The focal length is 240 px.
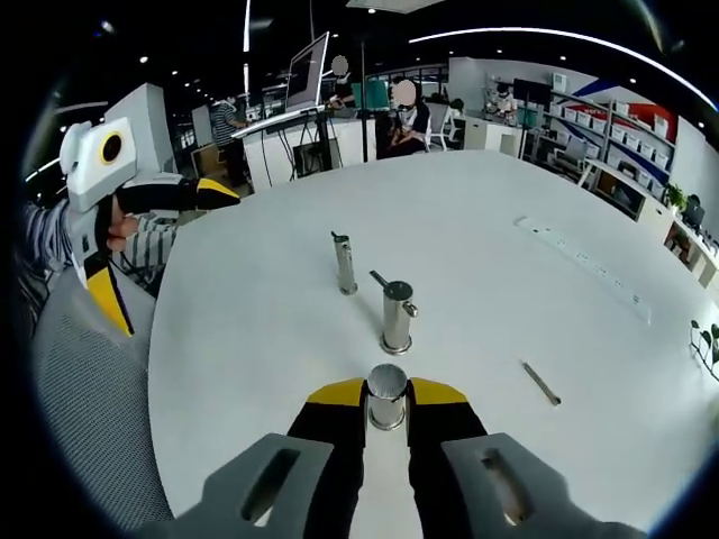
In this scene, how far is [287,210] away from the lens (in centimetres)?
40.6

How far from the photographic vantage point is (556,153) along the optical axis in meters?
3.036

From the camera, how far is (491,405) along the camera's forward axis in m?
0.146

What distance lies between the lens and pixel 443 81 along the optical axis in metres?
4.064

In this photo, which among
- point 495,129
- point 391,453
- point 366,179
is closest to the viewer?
point 391,453

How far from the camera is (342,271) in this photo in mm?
225

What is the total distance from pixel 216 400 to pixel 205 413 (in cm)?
1.8

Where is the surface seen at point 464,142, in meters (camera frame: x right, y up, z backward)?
(1.365, 2.009, -3.007)

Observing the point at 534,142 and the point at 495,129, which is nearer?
the point at 495,129

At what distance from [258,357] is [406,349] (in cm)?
13.1

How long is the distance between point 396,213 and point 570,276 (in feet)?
0.933

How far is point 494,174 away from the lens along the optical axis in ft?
1.833

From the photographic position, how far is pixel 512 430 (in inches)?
5.00

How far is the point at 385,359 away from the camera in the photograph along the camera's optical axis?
18.6 cm

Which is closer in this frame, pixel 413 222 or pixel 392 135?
pixel 413 222

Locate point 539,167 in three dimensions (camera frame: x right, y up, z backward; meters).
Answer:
(0.656, 0.424, -0.703)

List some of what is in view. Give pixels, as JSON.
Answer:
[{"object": "white power strip", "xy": [584, 261]}]

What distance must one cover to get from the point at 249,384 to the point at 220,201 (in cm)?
16.8
